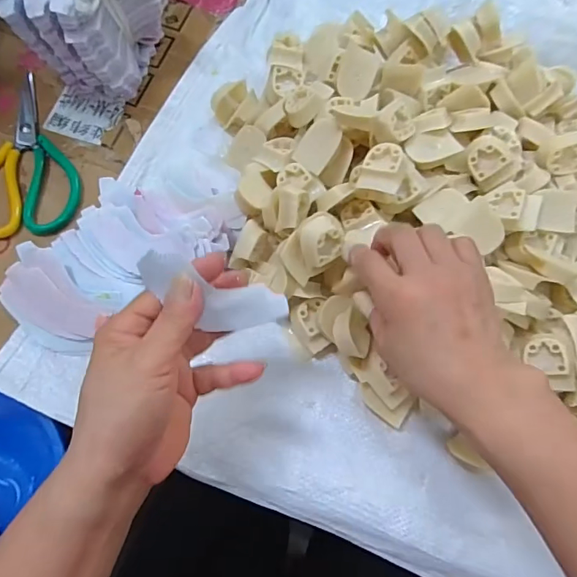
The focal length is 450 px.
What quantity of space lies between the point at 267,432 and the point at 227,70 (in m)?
0.395

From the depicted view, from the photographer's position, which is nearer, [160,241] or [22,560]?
[22,560]

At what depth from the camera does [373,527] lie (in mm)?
358

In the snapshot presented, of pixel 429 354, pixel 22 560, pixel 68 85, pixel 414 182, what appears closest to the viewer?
pixel 22 560

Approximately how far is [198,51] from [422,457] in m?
0.479

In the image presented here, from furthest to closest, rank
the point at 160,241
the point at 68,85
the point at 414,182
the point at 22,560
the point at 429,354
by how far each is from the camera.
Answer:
1. the point at 68,85
2. the point at 414,182
3. the point at 160,241
4. the point at 429,354
5. the point at 22,560

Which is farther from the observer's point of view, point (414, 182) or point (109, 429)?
point (414, 182)

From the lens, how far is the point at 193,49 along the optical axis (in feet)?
1.668

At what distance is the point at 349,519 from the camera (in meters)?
0.358

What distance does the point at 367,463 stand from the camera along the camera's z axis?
373 millimetres

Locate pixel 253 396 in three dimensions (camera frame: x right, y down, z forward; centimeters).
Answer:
(-3.1, 9.3, 38.4)

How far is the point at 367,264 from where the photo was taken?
31.9 cm

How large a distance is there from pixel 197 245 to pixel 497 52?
0.386 meters

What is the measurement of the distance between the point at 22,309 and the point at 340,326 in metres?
0.273

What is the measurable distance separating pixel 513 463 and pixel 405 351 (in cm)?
8.5

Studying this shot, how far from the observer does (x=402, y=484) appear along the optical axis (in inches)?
14.62

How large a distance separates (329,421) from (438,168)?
0.262 m

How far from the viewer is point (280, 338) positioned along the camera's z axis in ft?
1.332

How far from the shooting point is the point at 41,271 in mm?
360

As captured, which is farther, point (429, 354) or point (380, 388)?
point (380, 388)

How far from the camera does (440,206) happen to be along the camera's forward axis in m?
0.420

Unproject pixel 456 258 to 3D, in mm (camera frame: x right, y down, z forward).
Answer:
(110, -20, 309)

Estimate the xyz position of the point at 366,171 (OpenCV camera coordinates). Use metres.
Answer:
(0.066, -0.101, 0.394)
